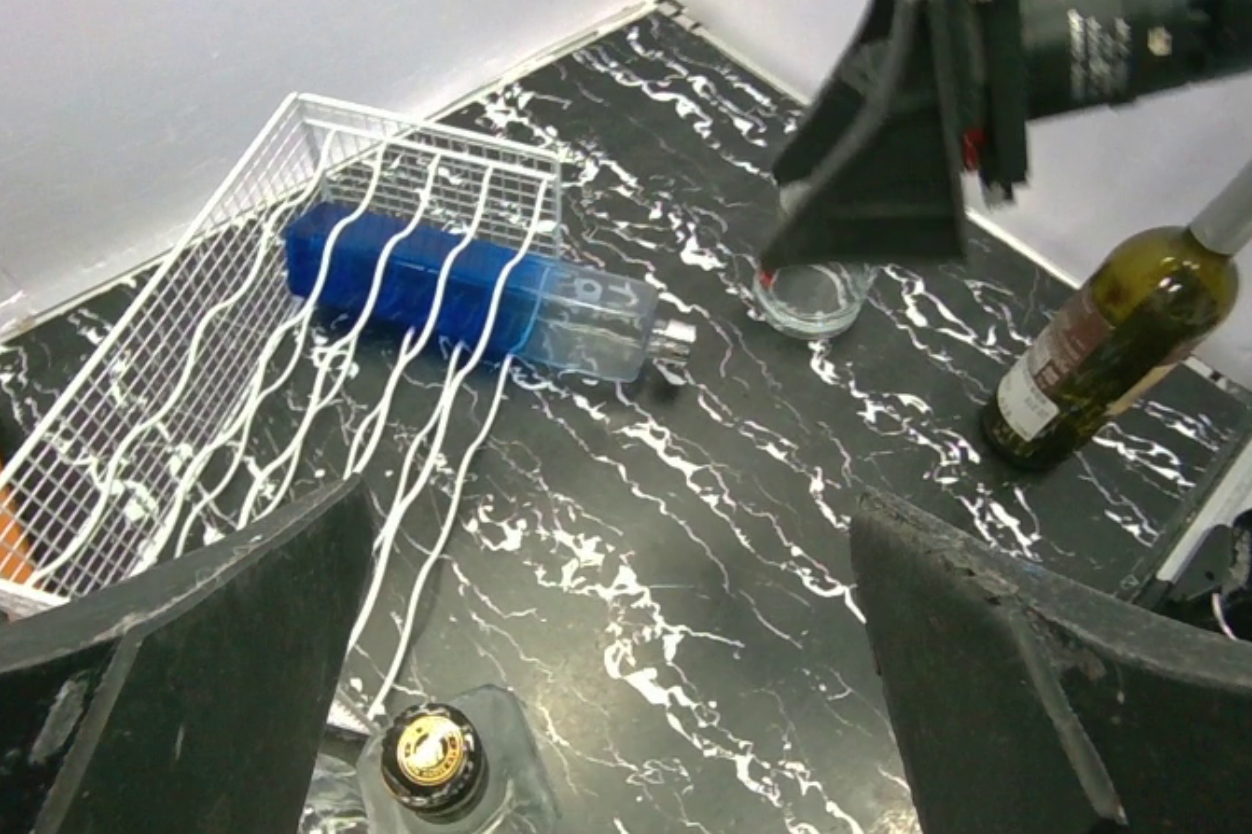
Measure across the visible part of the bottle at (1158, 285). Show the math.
Actual size ≈ 7.0 cm
Endpoints: (1119, 246), (1206, 333)
Size in pixels = √((1206 − 1119)² + (333 − 246)²) = 123 px
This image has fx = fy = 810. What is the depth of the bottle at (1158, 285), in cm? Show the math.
Depth = focal length × actual size / size in pixels = 810 × 7.0 / 123 = 46.1 cm
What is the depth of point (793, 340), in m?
0.671
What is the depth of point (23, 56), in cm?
53.7
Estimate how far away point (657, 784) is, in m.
0.483
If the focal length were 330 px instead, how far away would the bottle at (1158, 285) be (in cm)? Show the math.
Depth = focal length × actual size / size in pixels = 330 × 7.0 / 123 = 18.8 cm
